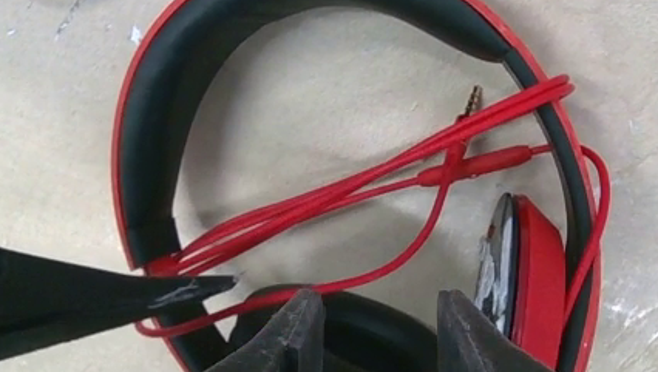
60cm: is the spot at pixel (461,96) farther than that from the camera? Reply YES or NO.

NO

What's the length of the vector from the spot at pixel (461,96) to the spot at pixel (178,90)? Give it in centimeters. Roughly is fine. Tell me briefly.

roughly 10cm

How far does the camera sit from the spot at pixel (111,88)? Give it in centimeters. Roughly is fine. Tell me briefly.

About 28cm from the camera.

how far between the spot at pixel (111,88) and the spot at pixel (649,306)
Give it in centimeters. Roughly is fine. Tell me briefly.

About 23cm.

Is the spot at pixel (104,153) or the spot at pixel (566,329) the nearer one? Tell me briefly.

The spot at pixel (566,329), by the look of it.

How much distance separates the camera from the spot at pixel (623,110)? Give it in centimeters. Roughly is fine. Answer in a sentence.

Its depth is about 24cm.

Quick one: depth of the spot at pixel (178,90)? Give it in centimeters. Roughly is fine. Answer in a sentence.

The depth is 24cm.

